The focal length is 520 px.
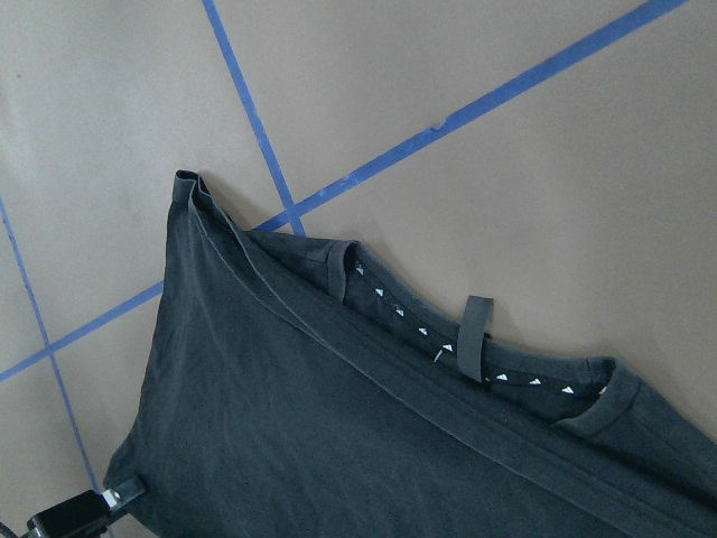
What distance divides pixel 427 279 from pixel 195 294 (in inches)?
8.70

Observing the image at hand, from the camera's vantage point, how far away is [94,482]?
1.925 feet

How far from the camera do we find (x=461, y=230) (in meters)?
0.320

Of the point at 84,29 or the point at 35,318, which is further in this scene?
the point at 35,318

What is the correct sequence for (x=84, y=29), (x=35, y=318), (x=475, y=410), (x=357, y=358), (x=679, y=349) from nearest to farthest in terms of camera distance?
(x=679, y=349), (x=475, y=410), (x=357, y=358), (x=84, y=29), (x=35, y=318)

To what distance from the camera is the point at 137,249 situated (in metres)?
0.493

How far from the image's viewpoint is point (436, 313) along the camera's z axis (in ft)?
1.098

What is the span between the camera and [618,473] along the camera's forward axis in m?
0.286

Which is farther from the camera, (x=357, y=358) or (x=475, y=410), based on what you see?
(x=357, y=358)

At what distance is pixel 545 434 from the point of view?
0.302 m

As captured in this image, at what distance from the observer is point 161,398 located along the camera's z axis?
1.632 feet

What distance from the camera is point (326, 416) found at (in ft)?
1.290

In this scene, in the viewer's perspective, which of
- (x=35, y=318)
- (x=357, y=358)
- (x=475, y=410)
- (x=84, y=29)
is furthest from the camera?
(x=35, y=318)

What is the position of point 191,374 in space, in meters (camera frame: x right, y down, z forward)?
(-0.153, 0.098, 0.471)

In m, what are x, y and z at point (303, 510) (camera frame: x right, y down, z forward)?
(-0.046, 0.197, 0.420)

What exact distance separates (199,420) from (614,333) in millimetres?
357

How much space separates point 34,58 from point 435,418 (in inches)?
21.48

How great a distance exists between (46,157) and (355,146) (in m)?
0.389

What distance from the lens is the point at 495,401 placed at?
0.318 metres

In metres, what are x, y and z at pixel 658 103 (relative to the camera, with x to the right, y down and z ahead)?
(0.152, -0.083, 0.263)

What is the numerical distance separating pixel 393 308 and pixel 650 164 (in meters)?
0.172

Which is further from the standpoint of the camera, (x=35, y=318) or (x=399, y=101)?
(x=35, y=318)

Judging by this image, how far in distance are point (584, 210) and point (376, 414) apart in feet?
0.637
